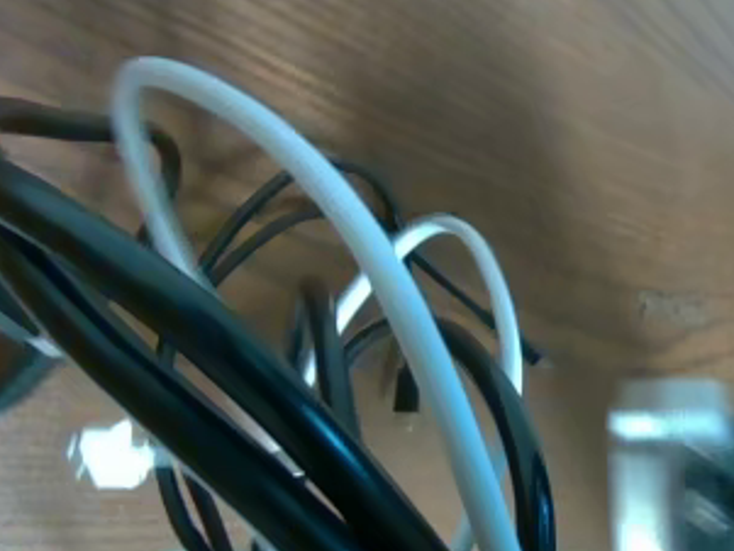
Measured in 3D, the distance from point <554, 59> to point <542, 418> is 184 mm.
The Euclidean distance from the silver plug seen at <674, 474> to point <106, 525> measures 200 mm.
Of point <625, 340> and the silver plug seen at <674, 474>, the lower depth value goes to the silver plug seen at <674, 474>.
